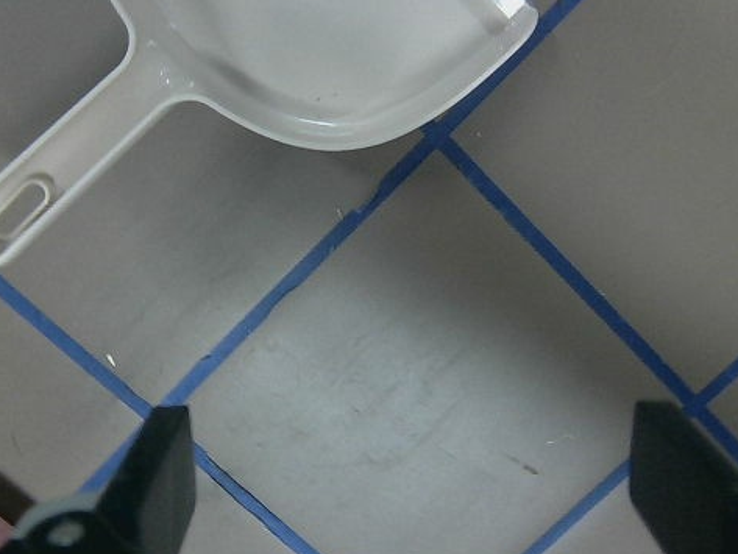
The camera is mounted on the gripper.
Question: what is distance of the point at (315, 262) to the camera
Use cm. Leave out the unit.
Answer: 41.8

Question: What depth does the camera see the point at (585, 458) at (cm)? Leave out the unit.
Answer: 44.6

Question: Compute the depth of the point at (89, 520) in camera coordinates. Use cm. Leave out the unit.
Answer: 9.9

